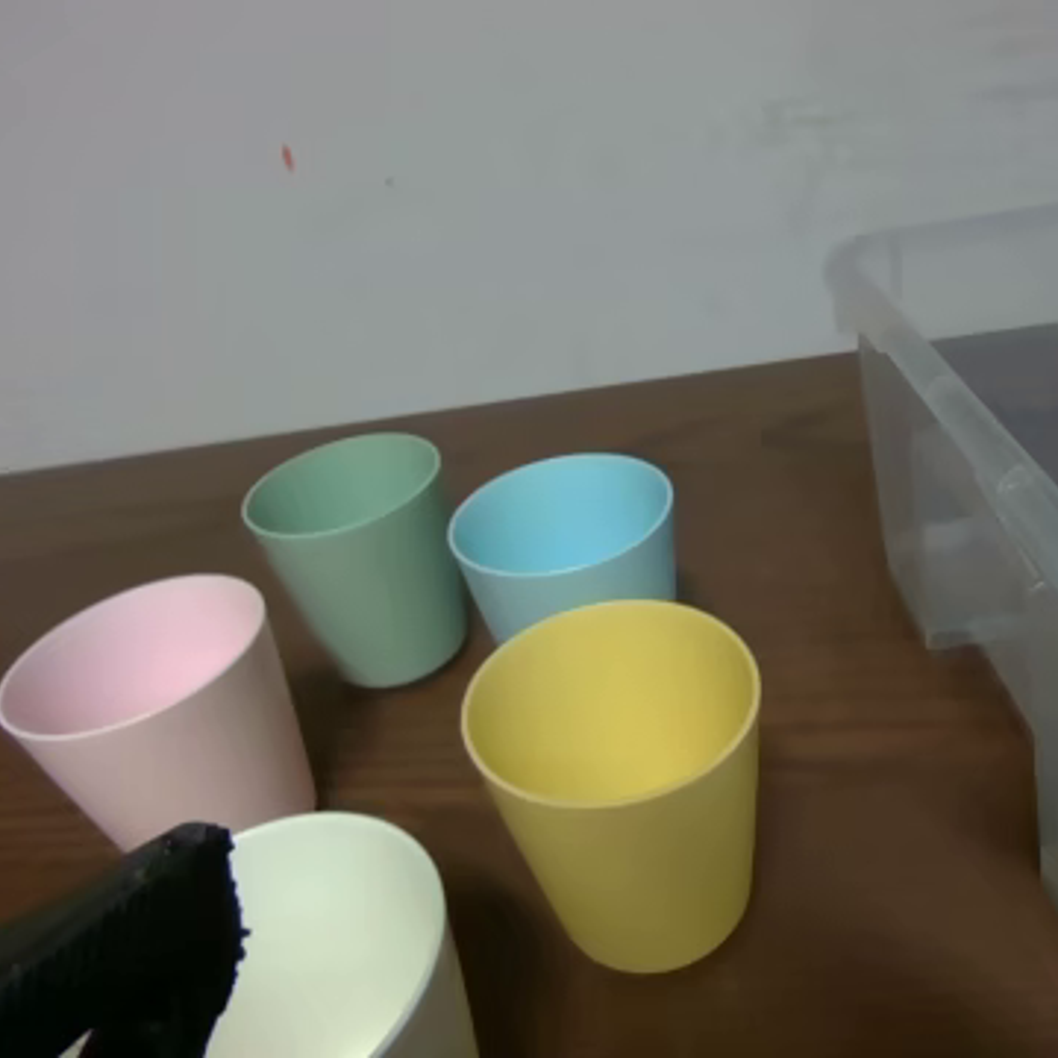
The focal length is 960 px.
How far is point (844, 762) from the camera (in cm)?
32.2
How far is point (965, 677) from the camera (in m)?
0.35
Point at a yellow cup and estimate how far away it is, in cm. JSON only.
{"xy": [612, 703], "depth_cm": 28.5}
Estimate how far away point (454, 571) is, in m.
0.38
